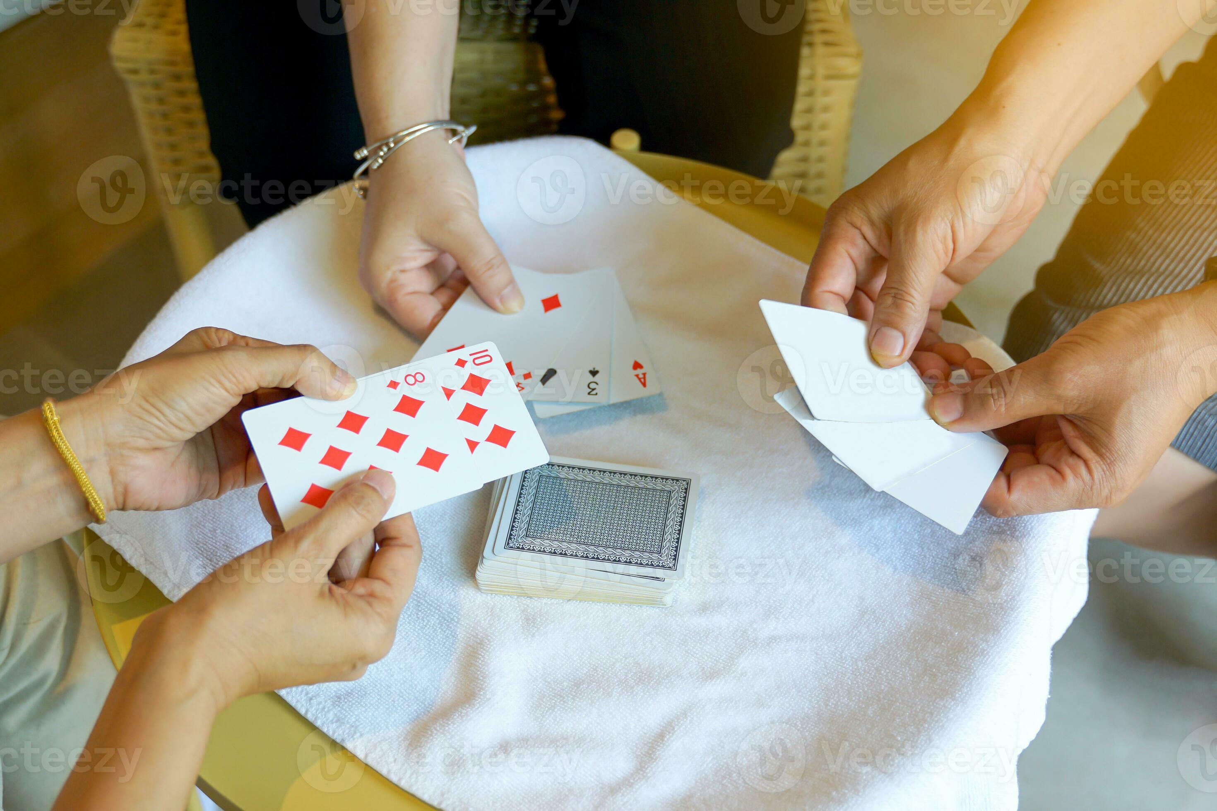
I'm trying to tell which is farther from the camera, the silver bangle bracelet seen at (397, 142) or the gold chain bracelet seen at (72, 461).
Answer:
the silver bangle bracelet
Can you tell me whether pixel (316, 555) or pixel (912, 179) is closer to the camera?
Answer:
pixel (316, 555)
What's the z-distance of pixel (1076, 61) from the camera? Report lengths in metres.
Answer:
about 0.434m
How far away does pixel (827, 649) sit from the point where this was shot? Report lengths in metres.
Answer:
about 0.386m
